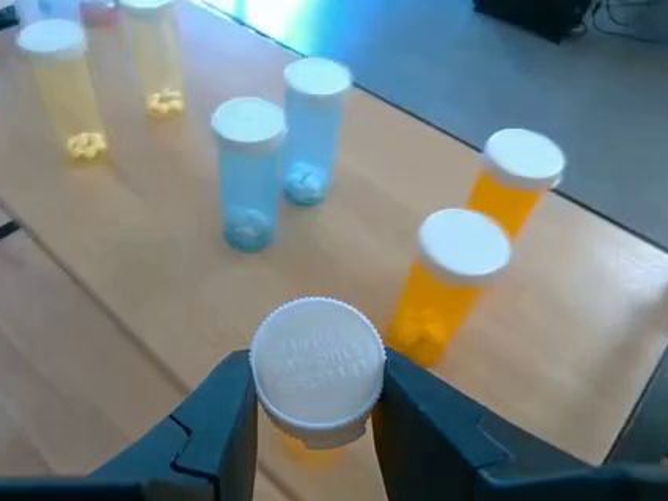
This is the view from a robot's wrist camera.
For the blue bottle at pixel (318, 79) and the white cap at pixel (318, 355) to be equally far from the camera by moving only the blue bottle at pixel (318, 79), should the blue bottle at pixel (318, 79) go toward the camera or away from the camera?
Toward the camera.
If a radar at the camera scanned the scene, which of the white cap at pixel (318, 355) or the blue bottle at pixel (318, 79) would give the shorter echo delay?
The white cap.
